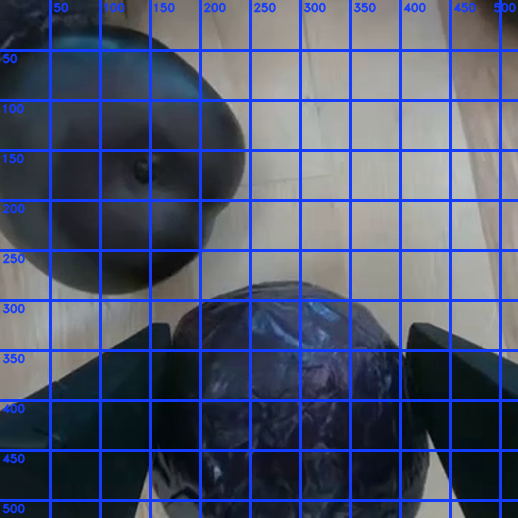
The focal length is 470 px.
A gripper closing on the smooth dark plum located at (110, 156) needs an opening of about 5.0 centimetres.
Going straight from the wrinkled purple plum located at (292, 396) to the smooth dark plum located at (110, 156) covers 5.5 centimetres.
